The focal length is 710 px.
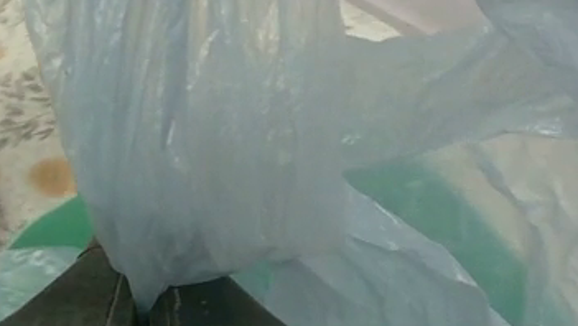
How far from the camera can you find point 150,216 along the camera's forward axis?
3.62 inches

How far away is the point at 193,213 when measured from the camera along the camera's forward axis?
0.308 feet

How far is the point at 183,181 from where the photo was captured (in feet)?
0.303

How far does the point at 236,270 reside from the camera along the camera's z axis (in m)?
0.100

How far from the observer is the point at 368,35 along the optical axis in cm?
74.4

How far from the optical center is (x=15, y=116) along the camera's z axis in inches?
24.06

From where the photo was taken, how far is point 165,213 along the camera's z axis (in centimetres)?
9.3

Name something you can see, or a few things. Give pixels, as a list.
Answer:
- trash bag (219,13)
